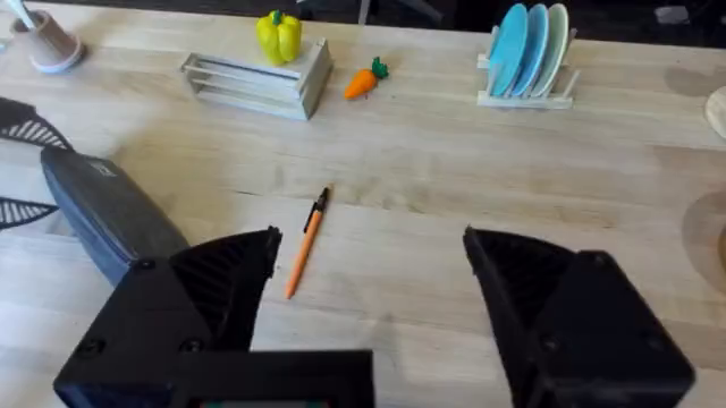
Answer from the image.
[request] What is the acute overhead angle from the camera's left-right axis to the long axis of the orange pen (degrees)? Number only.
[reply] 74
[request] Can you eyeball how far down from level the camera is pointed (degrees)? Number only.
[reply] 65
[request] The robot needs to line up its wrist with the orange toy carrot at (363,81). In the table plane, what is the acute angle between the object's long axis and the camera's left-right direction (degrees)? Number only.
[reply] 43
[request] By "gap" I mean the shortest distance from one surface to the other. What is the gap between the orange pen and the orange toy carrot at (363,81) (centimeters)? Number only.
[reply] 14.1
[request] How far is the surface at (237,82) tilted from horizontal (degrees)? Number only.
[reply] 70
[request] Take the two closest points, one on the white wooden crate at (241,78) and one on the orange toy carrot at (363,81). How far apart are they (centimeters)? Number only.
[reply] 3.2
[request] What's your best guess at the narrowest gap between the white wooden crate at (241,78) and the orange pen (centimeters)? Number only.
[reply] 11.1
